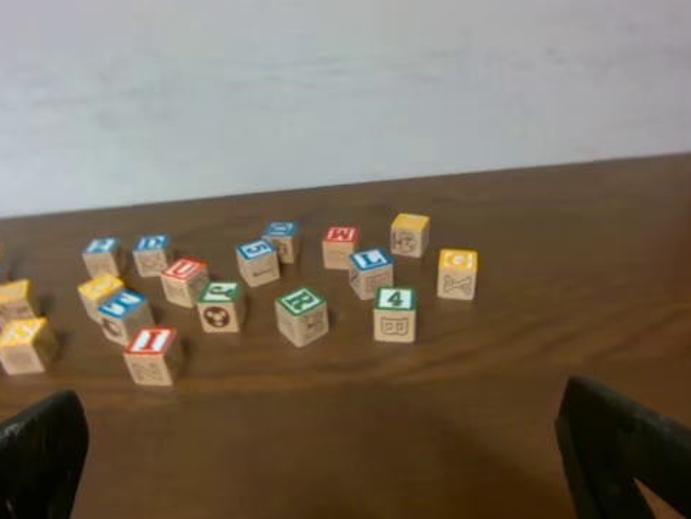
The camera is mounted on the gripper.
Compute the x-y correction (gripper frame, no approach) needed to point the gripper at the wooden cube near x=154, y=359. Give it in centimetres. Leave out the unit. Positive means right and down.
-11.0, 12.7
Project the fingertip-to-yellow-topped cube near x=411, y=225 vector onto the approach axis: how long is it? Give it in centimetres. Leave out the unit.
35.1
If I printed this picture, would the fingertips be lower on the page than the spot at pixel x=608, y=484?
no
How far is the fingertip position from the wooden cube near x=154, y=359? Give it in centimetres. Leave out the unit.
25.6
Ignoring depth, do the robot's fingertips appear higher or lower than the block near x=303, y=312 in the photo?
lower
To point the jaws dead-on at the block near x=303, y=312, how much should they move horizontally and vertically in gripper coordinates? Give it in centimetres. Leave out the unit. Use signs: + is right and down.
-0.8, 11.0
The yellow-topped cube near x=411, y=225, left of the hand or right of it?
right
